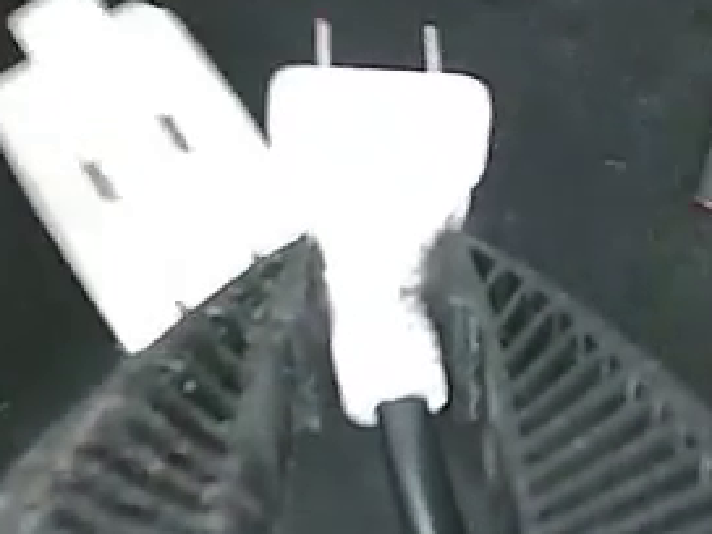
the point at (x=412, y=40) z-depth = 7.1 inches
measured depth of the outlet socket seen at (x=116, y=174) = 6.4 inches
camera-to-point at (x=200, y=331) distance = 4.4 inches
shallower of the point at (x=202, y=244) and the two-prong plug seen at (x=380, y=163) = the two-prong plug seen at (x=380, y=163)
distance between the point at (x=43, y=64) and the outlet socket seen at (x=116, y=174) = 0.7 inches
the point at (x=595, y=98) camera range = 7.2 inches
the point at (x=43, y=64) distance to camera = 6.4 inches
